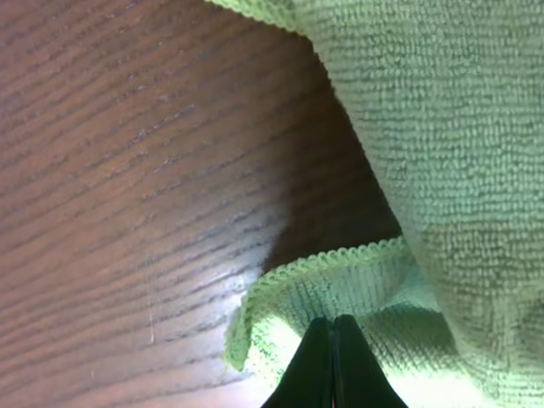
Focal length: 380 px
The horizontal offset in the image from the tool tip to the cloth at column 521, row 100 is 37mm to the right.
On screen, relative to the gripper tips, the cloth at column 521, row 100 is higher.
